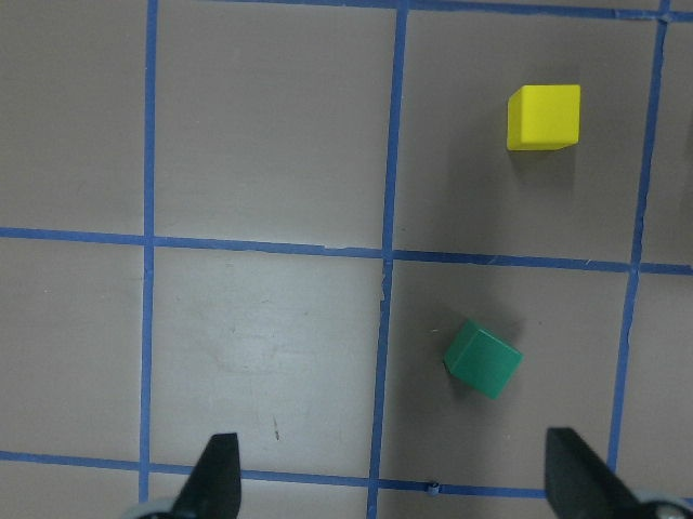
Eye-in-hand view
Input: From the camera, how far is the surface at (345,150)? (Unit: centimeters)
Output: Close to 48.8 cm.
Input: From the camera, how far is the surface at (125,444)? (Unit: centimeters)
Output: Close to 52.3 cm.
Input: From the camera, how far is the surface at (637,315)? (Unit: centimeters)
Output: Close to 49.5 cm.
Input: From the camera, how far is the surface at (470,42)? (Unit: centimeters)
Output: Close to 47.4 cm.
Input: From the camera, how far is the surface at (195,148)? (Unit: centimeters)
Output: Close to 49.2 cm.
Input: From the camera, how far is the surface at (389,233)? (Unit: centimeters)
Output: Close to 49.4 cm.
